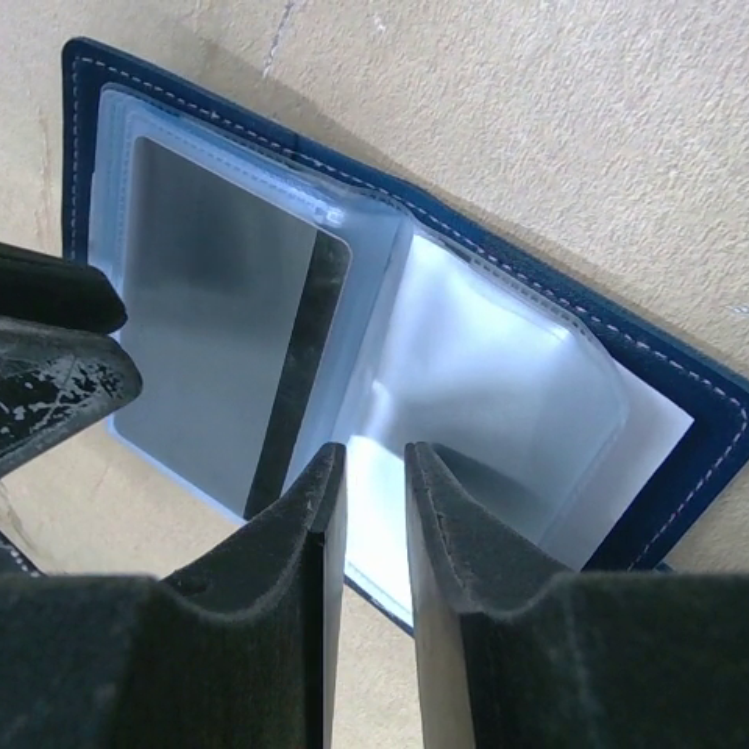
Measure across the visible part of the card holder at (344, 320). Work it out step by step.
Real span: about 15.6 cm
Edge pixels: (64, 202), (663, 553)
Span in pixels = sqrt((663 - 64)^2 + (553 - 202)^2) = 694 px
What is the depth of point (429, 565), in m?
0.091
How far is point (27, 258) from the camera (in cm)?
13.2
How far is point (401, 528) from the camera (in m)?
0.162
